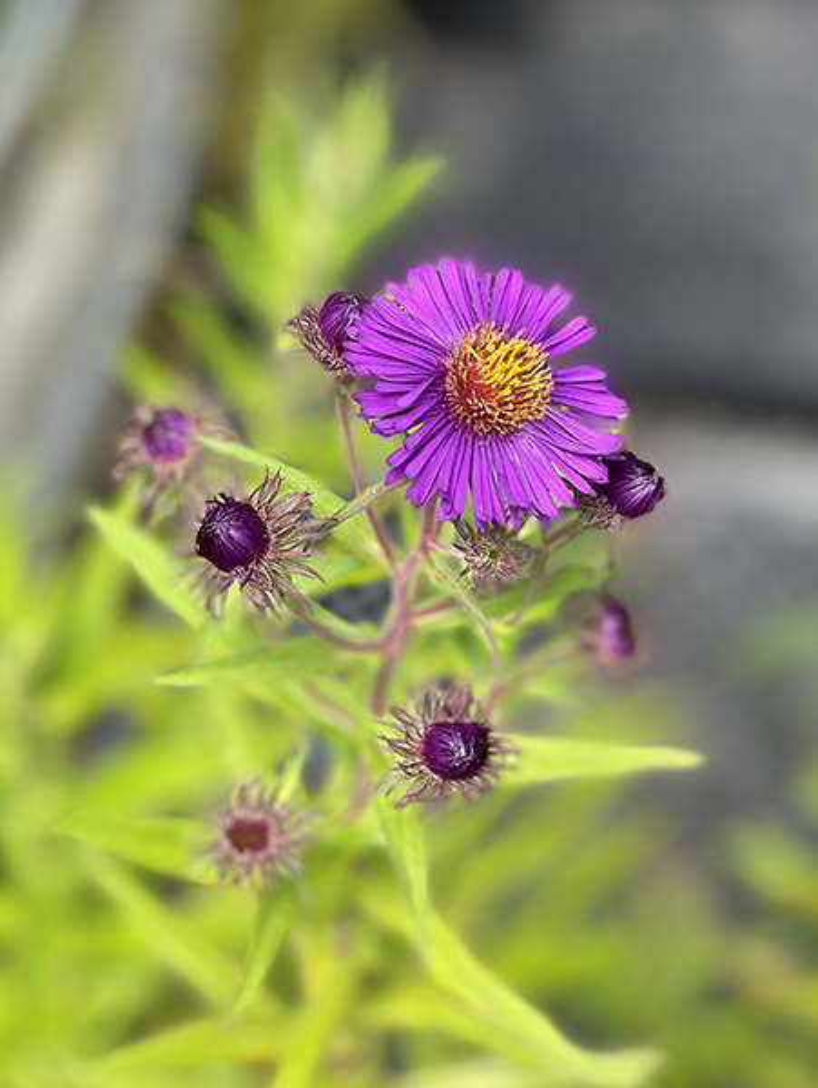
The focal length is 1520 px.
The z-distance from the camera to the purple aster flower at (x=485, y=394) is 17.5 centimetres.
In the real world, the longest dimension of the purple-tinged stem at (x=358, y=472) is about 2.3 centimetres.
A straight line from the purple-tinged stem at (x=358, y=472) to the aster bud at (x=260, y=543) would be 1.6 centimetres long.
The purple aster flower at (x=485, y=394) lies at a distance from the yellow disc floret at (x=496, y=381) of about 0.2 centimetres.
Edge to edge, the purple aster flower at (x=485, y=394) spans 3.3 centimetres.
The real-world width of the yellow disc floret is close to 1.3 centimetres.
